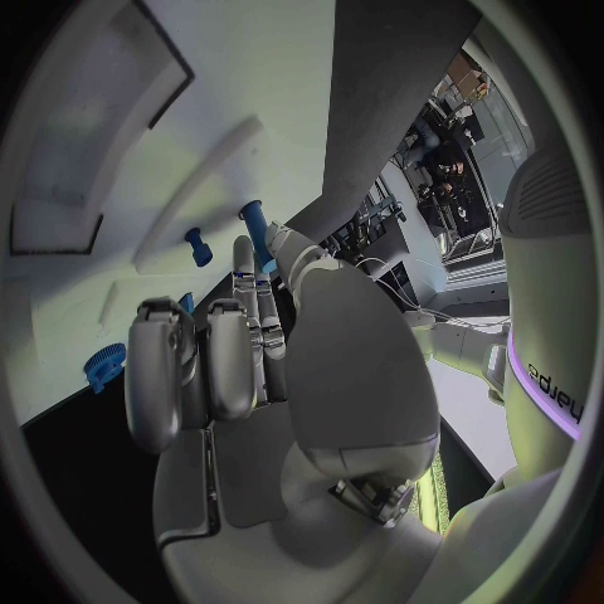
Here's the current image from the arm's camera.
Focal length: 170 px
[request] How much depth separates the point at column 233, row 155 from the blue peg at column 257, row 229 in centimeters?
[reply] approximately 4.9 centimeters
